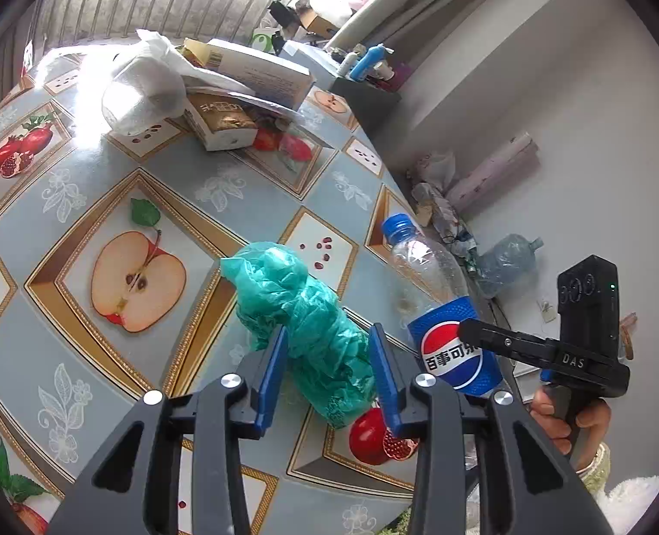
1. Calculate the distance from the crumpled green plastic bag at column 302, row 320 to the fruit-patterned table at column 190, row 195. A rough figure will do. Say it as you would aloud.
Five inches.
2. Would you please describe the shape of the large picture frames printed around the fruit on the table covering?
The printed frames are four-sided, like squares or rectangles.
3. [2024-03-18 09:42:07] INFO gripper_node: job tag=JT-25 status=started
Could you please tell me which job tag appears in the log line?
The job tag in the log line is JT-25.
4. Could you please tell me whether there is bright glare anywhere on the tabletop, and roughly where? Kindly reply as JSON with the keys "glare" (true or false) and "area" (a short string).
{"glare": true, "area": "upper left"}
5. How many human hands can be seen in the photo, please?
Just one hand.
6. In this photo, does the fruit-patterned table at column 190, row 195 lie less than 3 inches from the point the shot was taken from?
No.
